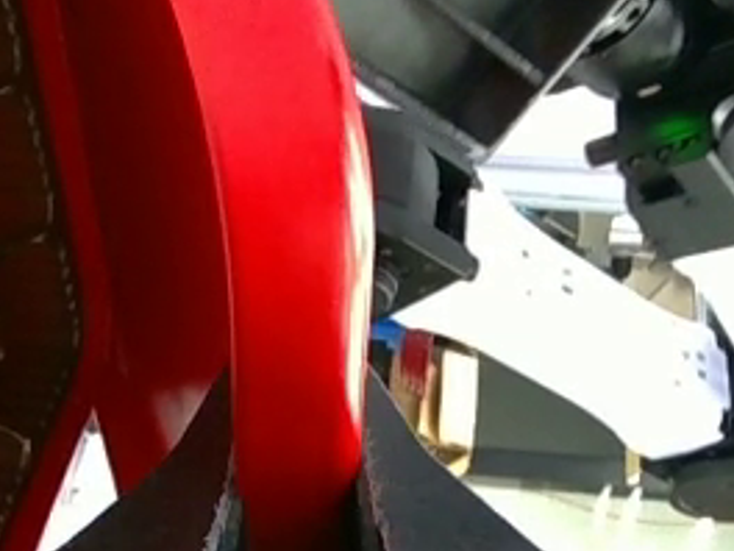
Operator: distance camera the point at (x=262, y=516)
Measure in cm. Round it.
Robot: About 10 centimeters from the camera.
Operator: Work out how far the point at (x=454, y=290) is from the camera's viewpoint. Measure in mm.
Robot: The camera is 482 millimeters from the point at (x=454, y=290).
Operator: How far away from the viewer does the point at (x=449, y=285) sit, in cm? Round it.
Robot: Depth: 48 centimeters.
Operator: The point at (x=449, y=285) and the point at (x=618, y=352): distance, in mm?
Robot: It comes to 109 millimeters.
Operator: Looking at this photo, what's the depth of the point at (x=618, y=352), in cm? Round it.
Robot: Estimated at 53 centimeters.
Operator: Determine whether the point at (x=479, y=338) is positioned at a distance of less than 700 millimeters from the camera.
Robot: Yep
